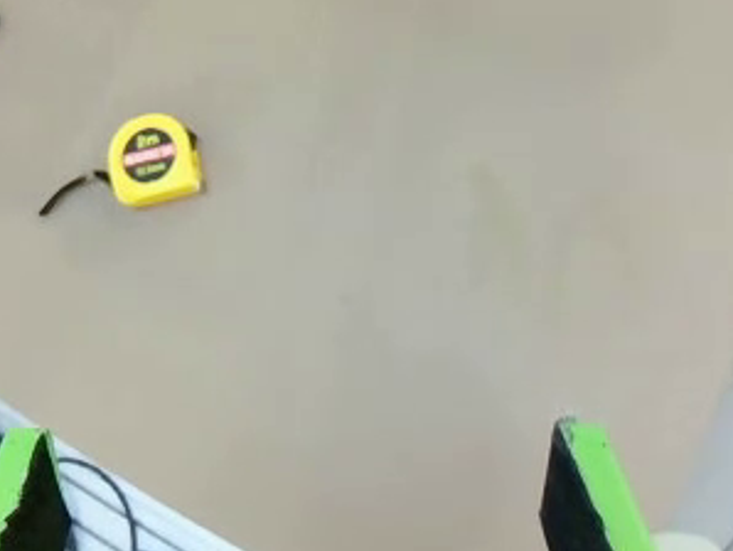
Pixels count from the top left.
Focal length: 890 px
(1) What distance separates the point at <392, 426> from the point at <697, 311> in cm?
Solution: 19.9 centimeters.
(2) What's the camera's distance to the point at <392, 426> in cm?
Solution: 54.7 centimeters.
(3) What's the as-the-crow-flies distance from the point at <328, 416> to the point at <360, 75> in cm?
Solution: 22.3 centimeters.
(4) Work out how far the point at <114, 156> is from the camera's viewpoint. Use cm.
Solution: 58.0 centimeters.
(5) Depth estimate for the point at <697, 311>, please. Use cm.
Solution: 52.5 centimeters.
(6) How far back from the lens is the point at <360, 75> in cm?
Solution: 58.2 centimeters.
